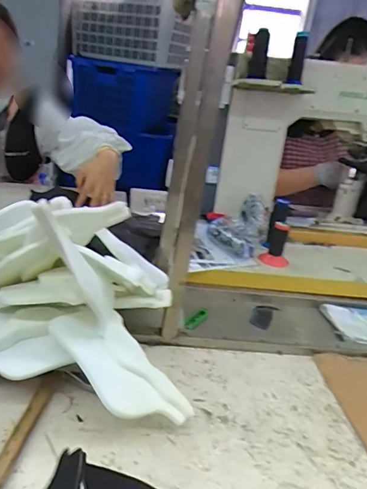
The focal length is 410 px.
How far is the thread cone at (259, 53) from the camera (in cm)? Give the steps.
Edges: (261, 28), (256, 79)
Real size ≈ 12.0 cm
Apparent size = √((261 − 256)² + (79 − 28)²) = 51 px
Depth = focal length × real size / apparent size = 410 × 12.0 / 51 = 96.5 cm
